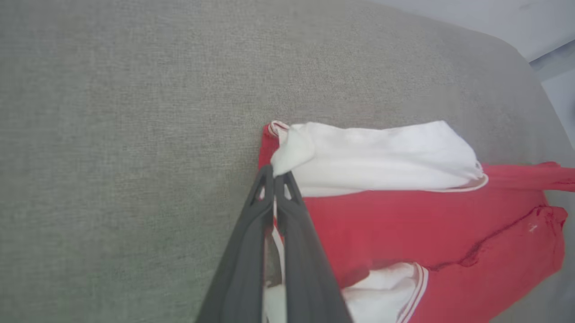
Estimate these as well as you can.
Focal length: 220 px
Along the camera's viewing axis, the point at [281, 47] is 0.232 m out.
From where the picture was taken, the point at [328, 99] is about 0.226 m away.
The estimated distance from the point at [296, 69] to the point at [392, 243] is 0.195 m.
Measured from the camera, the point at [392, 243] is 0.206 m away.
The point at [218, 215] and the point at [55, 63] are 0.175 m apart.
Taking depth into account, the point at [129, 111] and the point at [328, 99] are 0.176 m apart.
